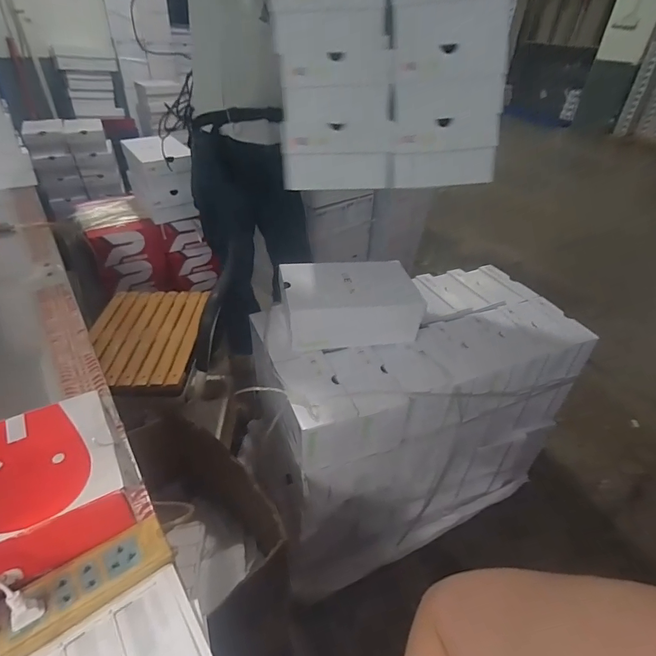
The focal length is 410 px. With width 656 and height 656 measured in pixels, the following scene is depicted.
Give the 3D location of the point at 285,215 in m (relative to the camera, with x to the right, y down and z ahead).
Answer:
(-0.150, -0.395, 1.449)

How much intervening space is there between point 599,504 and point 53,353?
1.634 metres

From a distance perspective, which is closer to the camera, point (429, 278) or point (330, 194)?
point (429, 278)

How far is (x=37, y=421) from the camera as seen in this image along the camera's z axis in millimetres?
482

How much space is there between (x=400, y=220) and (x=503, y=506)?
4.299ft

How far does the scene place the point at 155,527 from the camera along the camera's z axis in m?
0.452

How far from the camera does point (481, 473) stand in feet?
3.921

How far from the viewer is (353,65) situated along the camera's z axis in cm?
68.2

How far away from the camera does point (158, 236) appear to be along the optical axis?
1.530 metres

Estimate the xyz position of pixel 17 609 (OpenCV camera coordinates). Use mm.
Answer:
(-276, 249, 365)

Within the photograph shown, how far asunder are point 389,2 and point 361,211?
1208mm

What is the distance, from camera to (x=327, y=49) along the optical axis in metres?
0.671

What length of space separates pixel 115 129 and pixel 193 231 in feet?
4.621

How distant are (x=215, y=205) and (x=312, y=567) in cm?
110.6

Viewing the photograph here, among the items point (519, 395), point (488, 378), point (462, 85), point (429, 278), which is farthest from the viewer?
point (429, 278)

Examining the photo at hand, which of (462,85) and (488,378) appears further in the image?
(488,378)

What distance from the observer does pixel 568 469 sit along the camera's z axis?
1.456 m

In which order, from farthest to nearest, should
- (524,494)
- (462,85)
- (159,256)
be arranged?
(159,256)
(524,494)
(462,85)

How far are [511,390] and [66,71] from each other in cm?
270.7

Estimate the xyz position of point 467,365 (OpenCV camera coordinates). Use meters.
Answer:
(0.331, 0.090, 0.976)

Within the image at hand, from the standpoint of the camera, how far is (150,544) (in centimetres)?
44.0

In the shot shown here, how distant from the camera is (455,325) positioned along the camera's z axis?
1.027 m

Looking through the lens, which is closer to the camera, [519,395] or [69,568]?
[69,568]
